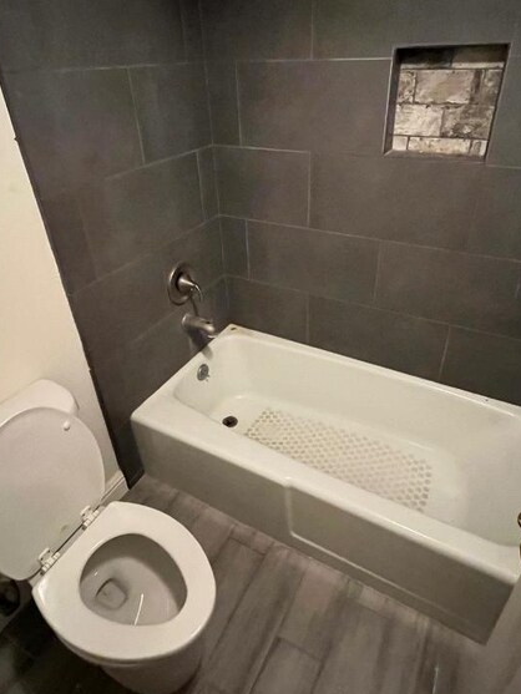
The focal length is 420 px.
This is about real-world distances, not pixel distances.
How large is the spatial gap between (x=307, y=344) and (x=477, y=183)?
0.98 meters

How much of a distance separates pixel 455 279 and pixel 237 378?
1.11 m

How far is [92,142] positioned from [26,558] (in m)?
1.14

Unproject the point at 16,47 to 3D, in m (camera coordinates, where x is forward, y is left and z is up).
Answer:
(0.95, 0.58, 0.72)

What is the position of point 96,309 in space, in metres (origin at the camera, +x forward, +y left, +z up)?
(1.39, 0.54, 0.13)

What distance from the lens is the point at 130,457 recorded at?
1763 millimetres

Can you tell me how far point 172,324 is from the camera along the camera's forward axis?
175cm

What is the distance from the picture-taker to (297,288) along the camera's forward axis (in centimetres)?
185

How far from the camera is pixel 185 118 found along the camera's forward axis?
1.48 metres

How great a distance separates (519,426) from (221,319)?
1.34 m

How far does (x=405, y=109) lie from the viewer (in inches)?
52.8

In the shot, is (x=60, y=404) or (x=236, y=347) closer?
(x=60, y=404)

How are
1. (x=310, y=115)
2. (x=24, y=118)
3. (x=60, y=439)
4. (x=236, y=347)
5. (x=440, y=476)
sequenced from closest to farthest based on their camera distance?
(x=24, y=118) → (x=60, y=439) → (x=310, y=115) → (x=440, y=476) → (x=236, y=347)

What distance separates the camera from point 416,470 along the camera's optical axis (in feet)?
5.77

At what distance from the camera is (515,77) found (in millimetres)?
1116

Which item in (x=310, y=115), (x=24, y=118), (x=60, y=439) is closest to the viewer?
(x=24, y=118)

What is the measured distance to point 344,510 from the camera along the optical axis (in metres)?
1.32

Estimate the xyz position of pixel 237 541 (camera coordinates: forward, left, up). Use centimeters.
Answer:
(162, 8, -70)

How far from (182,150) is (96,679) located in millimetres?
1713

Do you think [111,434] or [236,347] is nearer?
[111,434]

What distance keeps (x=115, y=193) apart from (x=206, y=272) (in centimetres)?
61

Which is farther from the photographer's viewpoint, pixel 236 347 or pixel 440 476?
pixel 236 347

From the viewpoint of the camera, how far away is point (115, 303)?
1.45 meters
